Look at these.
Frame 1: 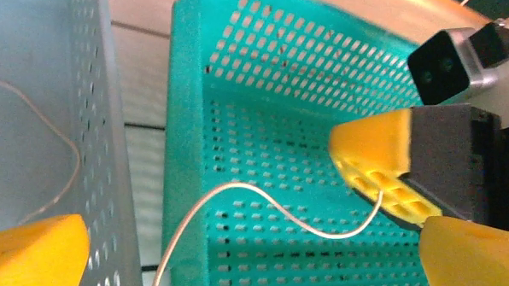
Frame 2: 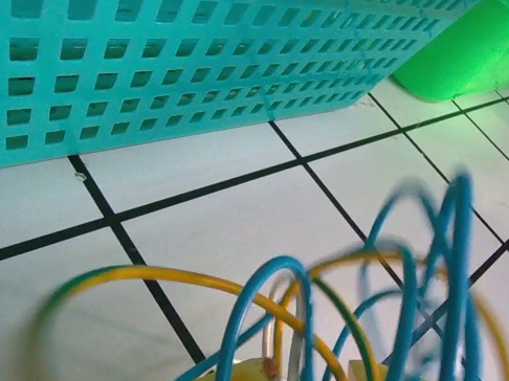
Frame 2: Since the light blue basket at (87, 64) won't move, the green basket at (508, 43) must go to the left in the image to meet it.
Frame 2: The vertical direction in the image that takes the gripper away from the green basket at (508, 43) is down.
